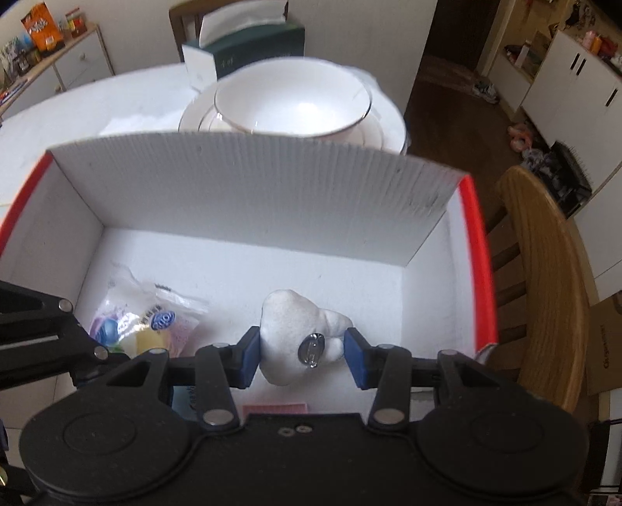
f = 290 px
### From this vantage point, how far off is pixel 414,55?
Roughly 82.2 cm.

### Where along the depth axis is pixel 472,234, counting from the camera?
About 11.6 cm from the camera.

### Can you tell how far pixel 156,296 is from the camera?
That's 16.0 cm.

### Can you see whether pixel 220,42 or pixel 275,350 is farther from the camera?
My answer is pixel 220,42.

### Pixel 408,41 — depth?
77.2 cm or so.

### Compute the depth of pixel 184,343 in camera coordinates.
Pixel 184,343 sits about 17.4 cm away.

